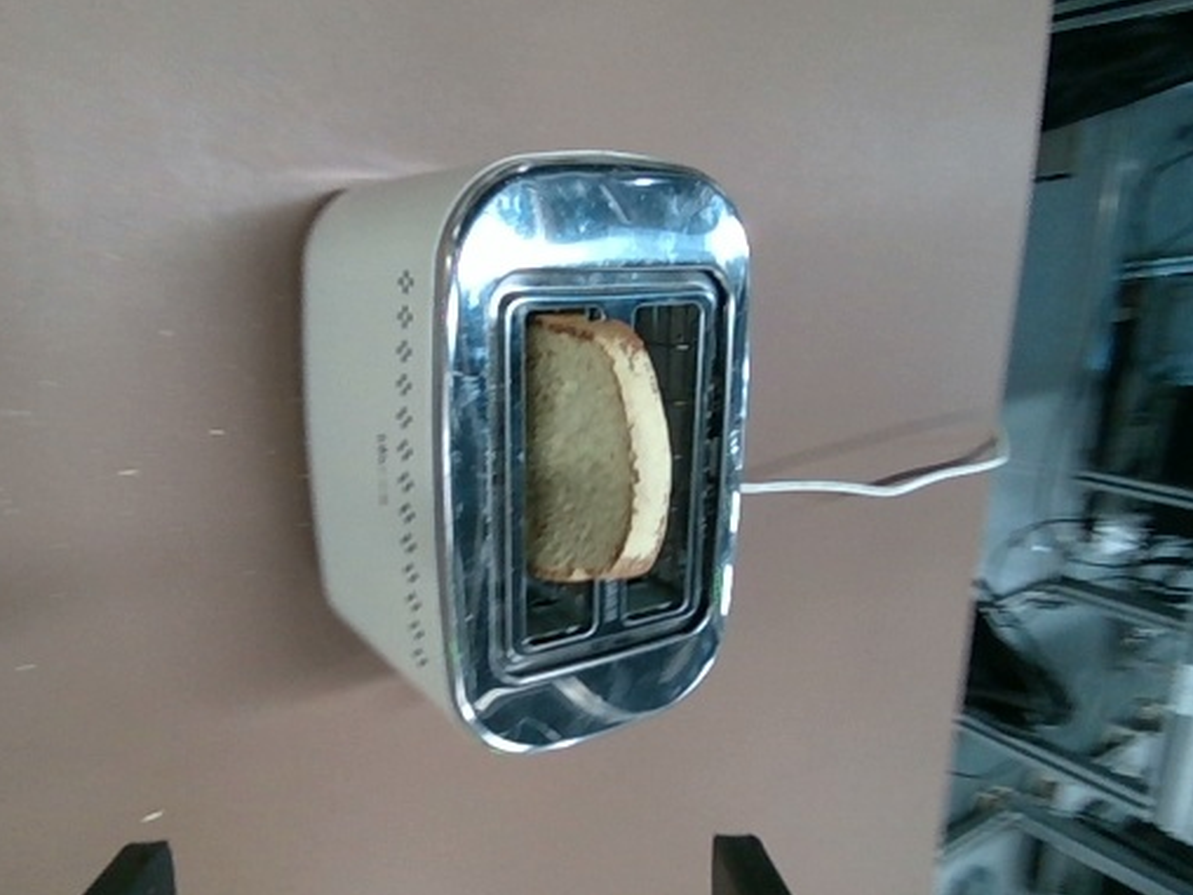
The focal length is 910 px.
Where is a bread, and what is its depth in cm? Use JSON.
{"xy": [597, 421], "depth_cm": 34.4}
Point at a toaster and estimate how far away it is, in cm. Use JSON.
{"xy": [430, 268], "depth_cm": 32.9}
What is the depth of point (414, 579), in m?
0.385
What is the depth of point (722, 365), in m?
0.397
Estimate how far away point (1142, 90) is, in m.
1.405
